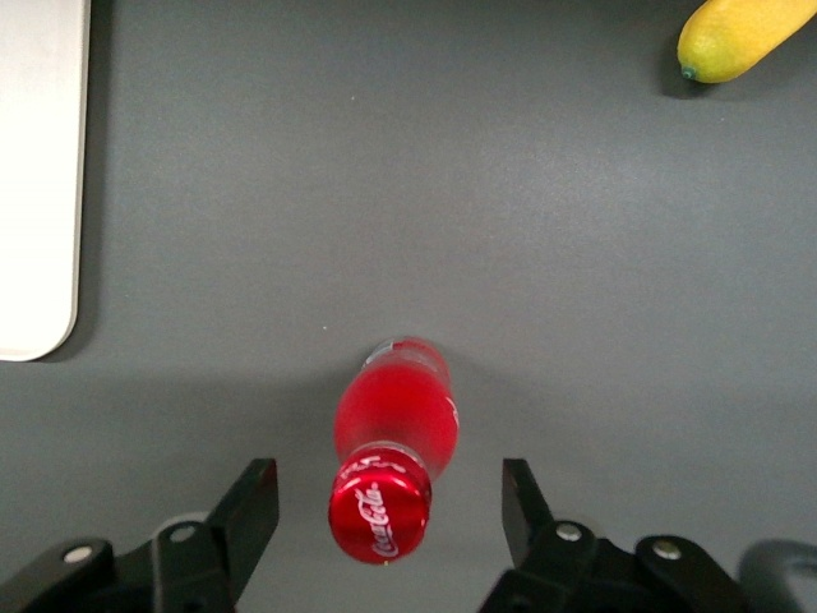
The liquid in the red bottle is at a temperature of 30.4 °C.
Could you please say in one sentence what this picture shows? The picture shows a gripper's view of a grey surface with a red Coca-Cola bottle, part of a yellow fruit and the corner of a flat white object.
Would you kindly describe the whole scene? A red bottle with a shiny red Coca-Cola cap stands on a plain grey surface, between the open black jaws of a gripper. Part of a flat white object with a rounded corner is at the upper left, and a yellow, lemon-like fruit with a greenish tip is at the upper right.
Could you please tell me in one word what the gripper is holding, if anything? Nothing
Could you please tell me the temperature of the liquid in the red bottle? The liquid in the red bottle is at 30.4 °C.
lateral delta fingertips to the yellow lemon near (747, 36)
[cm] No need to be exact. 19 to the right
